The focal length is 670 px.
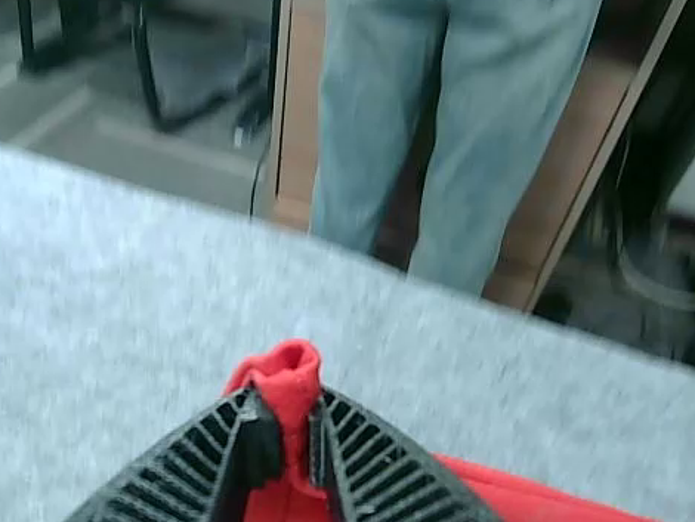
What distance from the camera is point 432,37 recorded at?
2.582ft

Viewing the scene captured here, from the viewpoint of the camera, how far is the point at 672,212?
155.3cm

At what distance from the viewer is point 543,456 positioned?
0.317m

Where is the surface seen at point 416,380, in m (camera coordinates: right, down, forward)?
(0.034, 0.060, 0.336)

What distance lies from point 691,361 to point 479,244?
0.647 m

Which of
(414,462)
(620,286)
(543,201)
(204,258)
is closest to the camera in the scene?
(414,462)

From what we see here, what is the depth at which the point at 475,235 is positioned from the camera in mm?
902

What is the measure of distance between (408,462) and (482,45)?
0.699 metres

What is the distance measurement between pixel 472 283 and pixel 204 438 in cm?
87.6

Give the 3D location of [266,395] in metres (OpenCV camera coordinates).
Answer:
(-0.015, 0.025, 0.122)

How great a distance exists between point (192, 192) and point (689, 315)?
1.060 meters

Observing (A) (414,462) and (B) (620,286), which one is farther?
(B) (620,286)

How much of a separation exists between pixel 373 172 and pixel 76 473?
68.3cm

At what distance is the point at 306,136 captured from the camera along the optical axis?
1.048 metres

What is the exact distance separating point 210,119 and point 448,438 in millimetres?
1464

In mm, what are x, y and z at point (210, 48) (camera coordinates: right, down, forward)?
(-381, -592, 1883)

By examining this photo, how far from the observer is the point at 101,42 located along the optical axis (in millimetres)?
1823

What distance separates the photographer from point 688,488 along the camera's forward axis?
0.318 meters

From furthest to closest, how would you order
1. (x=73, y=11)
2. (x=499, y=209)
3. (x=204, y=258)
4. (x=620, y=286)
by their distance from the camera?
(x=73, y=11)
(x=620, y=286)
(x=499, y=209)
(x=204, y=258)

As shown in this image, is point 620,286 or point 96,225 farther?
point 620,286

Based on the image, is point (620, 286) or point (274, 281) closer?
point (274, 281)

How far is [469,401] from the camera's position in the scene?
0.332m

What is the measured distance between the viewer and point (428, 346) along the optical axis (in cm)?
35.3
